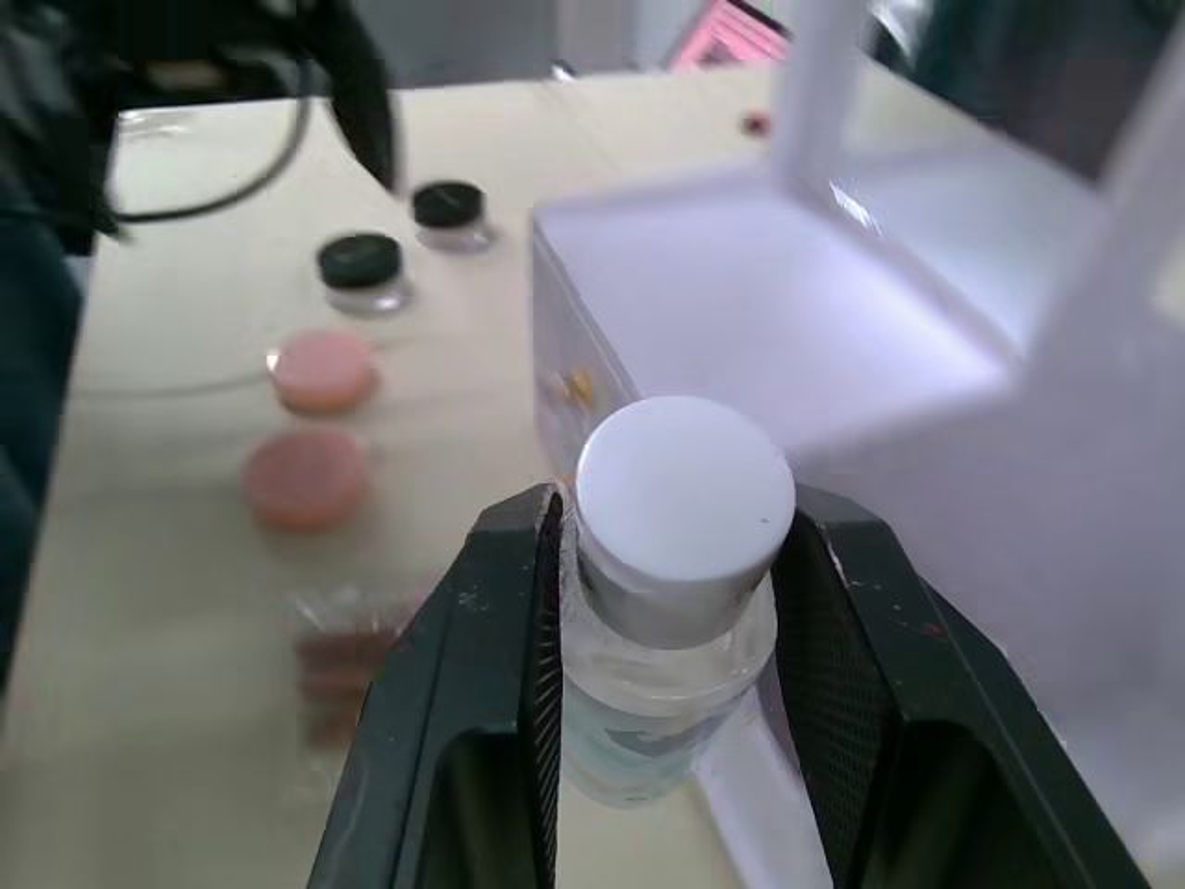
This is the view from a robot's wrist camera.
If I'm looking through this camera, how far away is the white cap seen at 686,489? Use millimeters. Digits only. 77
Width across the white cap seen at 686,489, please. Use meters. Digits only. 0.022
